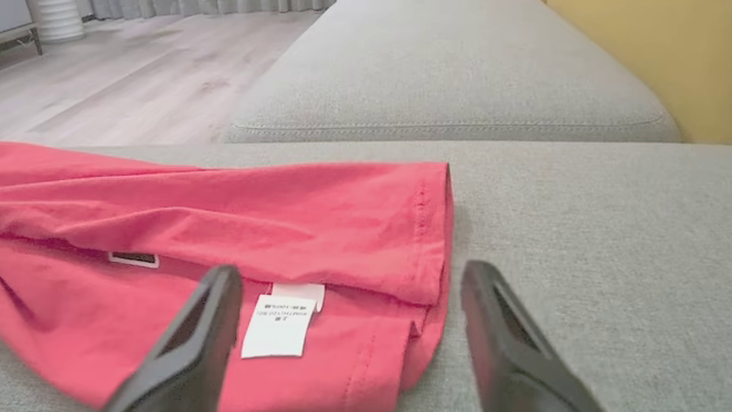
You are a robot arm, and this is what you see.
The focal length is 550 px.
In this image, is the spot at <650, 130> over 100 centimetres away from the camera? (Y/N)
N

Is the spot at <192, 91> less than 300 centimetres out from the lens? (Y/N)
Y

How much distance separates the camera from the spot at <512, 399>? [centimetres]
Somewhere near 8.0 centimetres.

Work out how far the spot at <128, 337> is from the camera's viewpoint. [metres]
Maybe 0.230 metres.

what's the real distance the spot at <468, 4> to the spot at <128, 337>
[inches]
About 41.9 inches apart.

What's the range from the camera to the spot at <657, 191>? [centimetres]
I'd say 35.9 centimetres.

